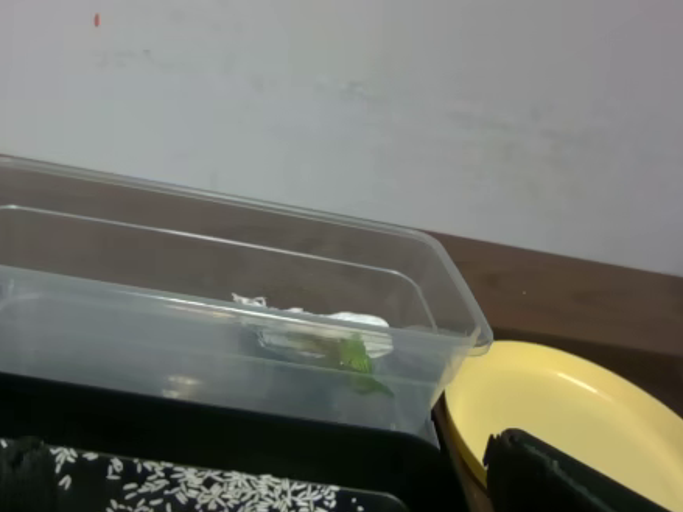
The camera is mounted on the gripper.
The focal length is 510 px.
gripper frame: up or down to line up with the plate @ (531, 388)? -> Down
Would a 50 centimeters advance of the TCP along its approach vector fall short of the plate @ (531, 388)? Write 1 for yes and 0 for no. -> 0
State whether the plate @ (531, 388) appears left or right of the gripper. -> Right
